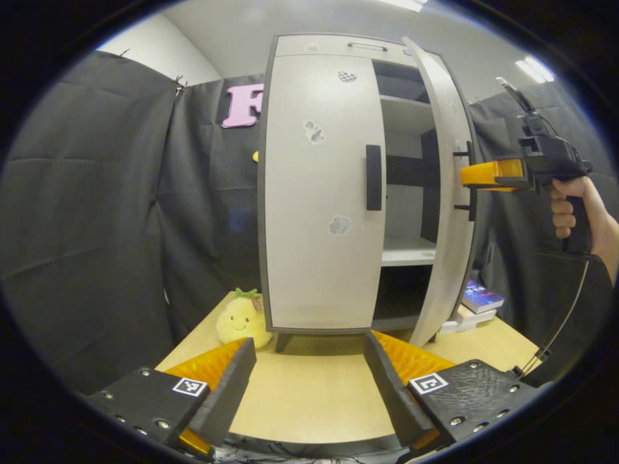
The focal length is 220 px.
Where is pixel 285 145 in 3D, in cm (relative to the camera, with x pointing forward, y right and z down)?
(40.7, -5.0, -20.7)

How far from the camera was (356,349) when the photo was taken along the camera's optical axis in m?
0.528

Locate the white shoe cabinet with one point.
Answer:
(314, 48)

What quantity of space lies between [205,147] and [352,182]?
822 millimetres

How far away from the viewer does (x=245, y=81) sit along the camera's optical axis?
880 mm

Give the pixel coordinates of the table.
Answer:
(307, 402)

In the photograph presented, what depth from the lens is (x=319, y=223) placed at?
0.437 metres

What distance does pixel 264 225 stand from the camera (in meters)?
0.441

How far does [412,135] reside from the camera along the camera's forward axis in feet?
2.090

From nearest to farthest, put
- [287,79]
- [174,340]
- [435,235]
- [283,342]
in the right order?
[287,79], [283,342], [435,235], [174,340]

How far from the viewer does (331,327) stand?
488mm

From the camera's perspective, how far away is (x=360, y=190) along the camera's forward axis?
0.421 meters

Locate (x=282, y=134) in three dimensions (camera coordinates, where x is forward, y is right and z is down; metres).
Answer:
(0.402, -0.056, -0.235)

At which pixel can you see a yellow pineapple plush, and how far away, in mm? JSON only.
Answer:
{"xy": [241, 319], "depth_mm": 517}

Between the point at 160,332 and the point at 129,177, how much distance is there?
0.844m

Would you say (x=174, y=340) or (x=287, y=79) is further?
(x=174, y=340)

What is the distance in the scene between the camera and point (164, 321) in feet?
2.583

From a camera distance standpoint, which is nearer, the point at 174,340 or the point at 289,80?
the point at 289,80

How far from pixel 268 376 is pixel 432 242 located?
2.229 feet

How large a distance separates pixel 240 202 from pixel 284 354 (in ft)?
2.404

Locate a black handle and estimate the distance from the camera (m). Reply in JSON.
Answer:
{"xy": [373, 178], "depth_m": 0.380}
